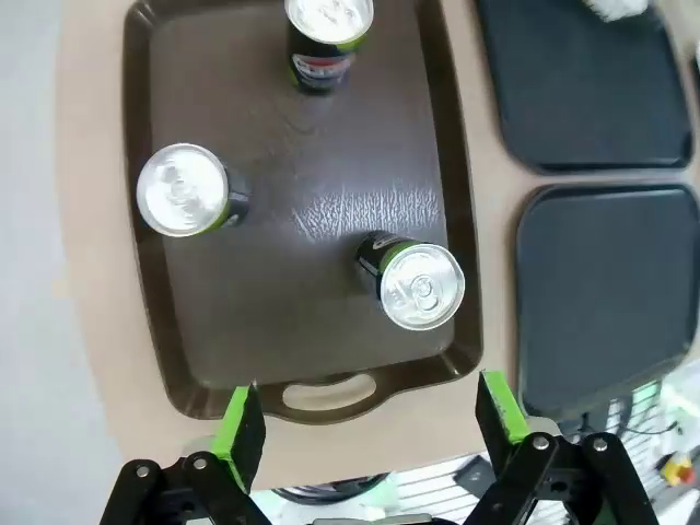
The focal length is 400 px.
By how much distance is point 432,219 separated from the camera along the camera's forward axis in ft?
1.142

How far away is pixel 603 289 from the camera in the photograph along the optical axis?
15.33 inches

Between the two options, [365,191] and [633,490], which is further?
[365,191]

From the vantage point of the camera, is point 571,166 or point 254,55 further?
point 571,166

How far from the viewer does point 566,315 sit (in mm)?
385

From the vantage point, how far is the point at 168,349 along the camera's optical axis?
318 mm

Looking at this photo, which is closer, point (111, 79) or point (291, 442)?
point (111, 79)

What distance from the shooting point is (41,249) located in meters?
0.301

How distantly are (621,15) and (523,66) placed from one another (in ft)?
0.588

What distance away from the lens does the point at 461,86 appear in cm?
33.8

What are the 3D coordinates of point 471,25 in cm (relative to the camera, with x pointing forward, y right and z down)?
(33.0, 12.1, -24.1)

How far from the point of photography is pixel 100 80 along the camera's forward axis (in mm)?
286

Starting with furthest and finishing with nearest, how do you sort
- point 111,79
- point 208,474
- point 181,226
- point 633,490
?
point 111,79
point 181,226
point 208,474
point 633,490

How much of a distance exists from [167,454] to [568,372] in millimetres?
448

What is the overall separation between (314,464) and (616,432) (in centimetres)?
62.3

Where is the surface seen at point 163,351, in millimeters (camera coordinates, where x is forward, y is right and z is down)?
(312, -162, 72)

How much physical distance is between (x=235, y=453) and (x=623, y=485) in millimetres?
110

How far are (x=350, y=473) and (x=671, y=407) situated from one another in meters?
0.753

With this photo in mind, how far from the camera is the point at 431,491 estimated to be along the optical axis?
0.564m

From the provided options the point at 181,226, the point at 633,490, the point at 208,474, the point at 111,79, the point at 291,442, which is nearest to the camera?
the point at 633,490

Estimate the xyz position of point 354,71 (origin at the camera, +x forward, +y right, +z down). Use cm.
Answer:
(32.0, 0.4, -17.3)

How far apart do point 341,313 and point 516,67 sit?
11.82 inches

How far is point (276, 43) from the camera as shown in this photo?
30.6 cm
